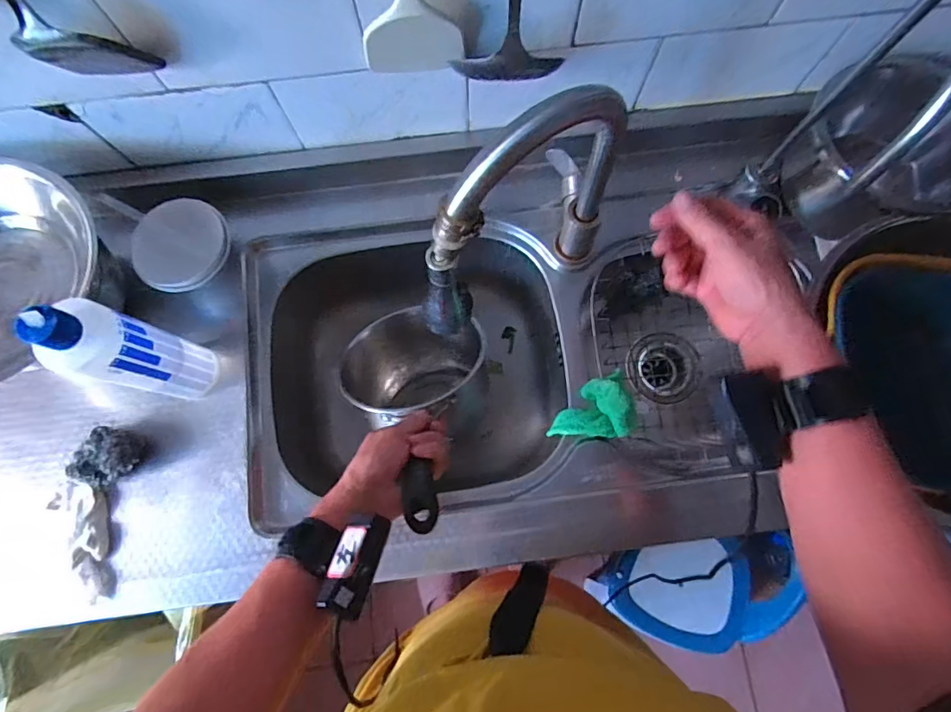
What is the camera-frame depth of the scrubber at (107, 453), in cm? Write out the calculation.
Opposite edges: (70, 456), (147, 456)
Physical span across the view ≈ 8.7 cm
Span in the image = 147 − 70 = 77 px
Focal length ≈ 490 px
Distance = focal length × physical span / span in the image = 490 × 8.7 / 77 = 55.4 cm
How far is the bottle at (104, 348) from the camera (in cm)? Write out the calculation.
Opposite edges: (18, 314), (207, 393)
Physical span across the view ≈ 20.3 cm
Span in the image = √((207 − 18)² + (393 − 314)²) = 205 px
Distance = focal length × physical span / span in the image = 490 × 20.3 / 205 = 48.5 cm
